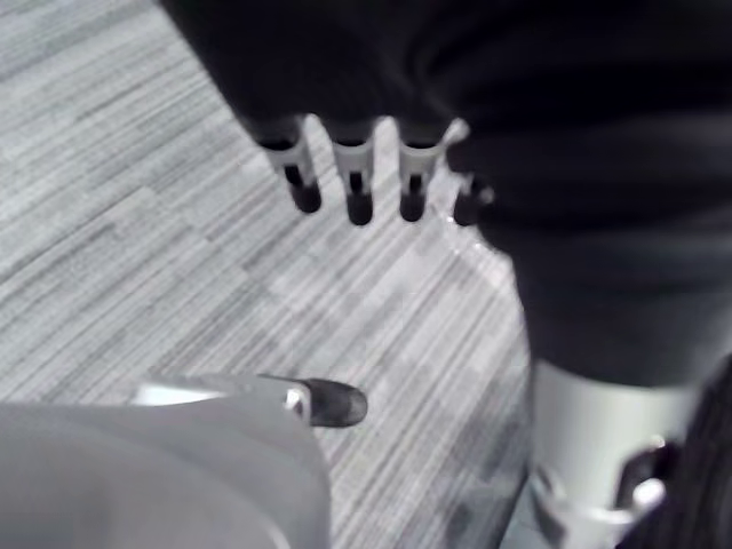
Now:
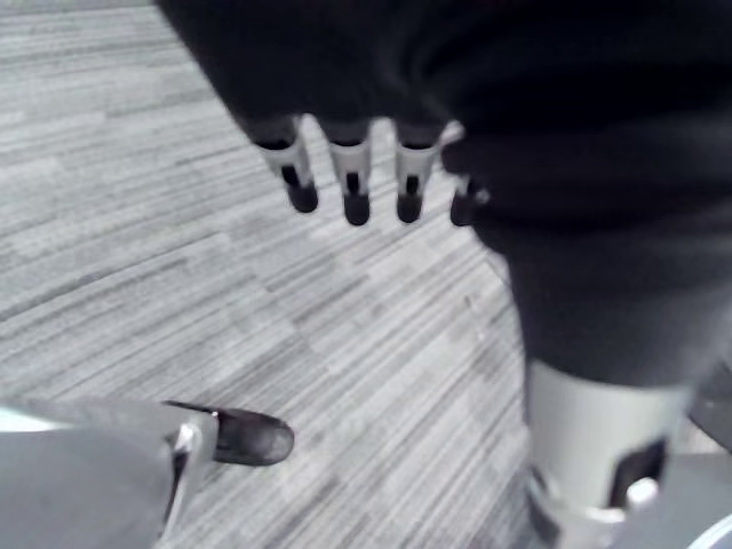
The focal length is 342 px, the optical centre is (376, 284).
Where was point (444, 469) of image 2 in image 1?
[423, 379]
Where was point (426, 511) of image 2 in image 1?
[408, 418]
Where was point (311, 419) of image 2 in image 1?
[281, 358]
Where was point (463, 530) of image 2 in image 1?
[447, 428]
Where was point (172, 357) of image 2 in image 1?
[125, 325]
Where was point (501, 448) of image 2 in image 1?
[481, 350]
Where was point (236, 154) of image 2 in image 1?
[139, 93]
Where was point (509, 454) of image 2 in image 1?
[490, 354]
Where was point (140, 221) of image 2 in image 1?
[54, 193]
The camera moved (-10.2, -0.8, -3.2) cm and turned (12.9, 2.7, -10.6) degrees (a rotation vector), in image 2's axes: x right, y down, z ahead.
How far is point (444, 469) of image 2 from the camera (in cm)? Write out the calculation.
Match in image 1: (423, 379)
Lens distortion: small
With the camera's turn undone = (423, 379) rotated by (-12.9, -2.7, 10.6) degrees = (383, 475)
Parallax in x = 383 - 444 = -61 px
Pixels from centre = 383 - 376 = 7 px
Depth = (focal length * move right - pixels from centre * move ahead) / parallax = (342 * (-10.2) - 7 * (-3.2)) / (-61) = (-3488.4 - (-22.4)) / (-61) = -3466 / (-61) = 56.8 cm
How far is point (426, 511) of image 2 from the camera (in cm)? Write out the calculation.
Match in image 1: (408, 418)
Lens distortion: small
With the camera's turn undone = (408, 418) rotated by (-12.9, -2.7, 10.6) degrees = (359, 519)
Parallax in x = 359 - 426 = -67 px
Pixels from centre = 359 - 376 = -17 px
Depth = (focal length * move right - pixels from centre * move ahead) / parallax = (342 * (-10.2) - (-17) * (-3.2)) / (-67) = (-3488.4 - 54.4) / (-67) = -3542.8 / (-67) = 52.9 cm
